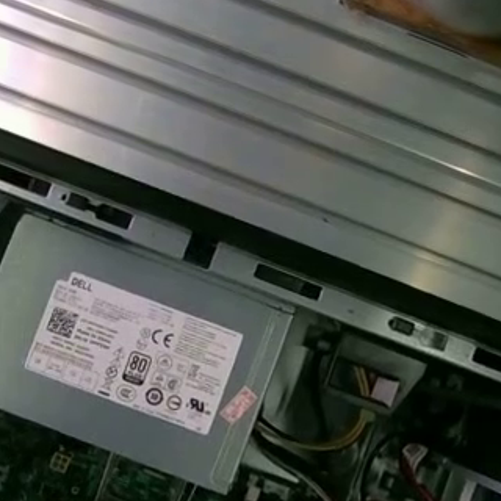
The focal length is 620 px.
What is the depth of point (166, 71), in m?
0.420
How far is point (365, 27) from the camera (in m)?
0.425
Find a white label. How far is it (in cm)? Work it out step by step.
Pixel: (110, 342)
Edges: (42, 317), (225, 386)
Size in the image = √((225 - 42)² + (386 - 317)²) = 196 px
Actual size ≈ 7.8 cm
Distance = focal length · actual size / size in the image = 620 · 7.8 / 196 = 24.7 cm
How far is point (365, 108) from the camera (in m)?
0.425
